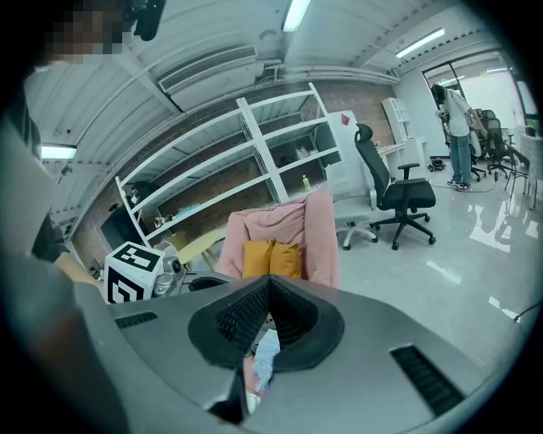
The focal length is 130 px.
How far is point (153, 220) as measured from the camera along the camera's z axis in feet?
6.067

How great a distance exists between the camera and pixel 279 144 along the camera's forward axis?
1.916 m

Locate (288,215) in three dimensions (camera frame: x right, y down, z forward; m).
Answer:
(0.076, 0.003, 0.588)

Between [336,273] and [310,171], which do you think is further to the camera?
[310,171]

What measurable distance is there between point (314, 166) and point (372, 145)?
1105 mm

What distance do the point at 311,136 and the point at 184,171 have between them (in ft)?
7.200

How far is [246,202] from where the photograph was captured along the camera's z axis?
2.117 meters

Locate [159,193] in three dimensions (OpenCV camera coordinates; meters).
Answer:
(-1.378, -0.262, 1.264)

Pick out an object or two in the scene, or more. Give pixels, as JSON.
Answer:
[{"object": "black office chair", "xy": [399, 199]}, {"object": "cloth", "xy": [265, 357]}]

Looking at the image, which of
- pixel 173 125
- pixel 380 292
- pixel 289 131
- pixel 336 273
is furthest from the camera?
pixel 173 125

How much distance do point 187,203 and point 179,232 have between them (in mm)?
563

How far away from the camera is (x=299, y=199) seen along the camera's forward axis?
0.599 meters

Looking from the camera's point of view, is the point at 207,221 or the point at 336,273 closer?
the point at 336,273

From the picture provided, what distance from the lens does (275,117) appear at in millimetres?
1788

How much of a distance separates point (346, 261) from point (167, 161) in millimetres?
2579

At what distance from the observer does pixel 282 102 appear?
134.9cm

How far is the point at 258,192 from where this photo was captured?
2.118 meters

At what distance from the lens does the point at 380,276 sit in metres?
0.786
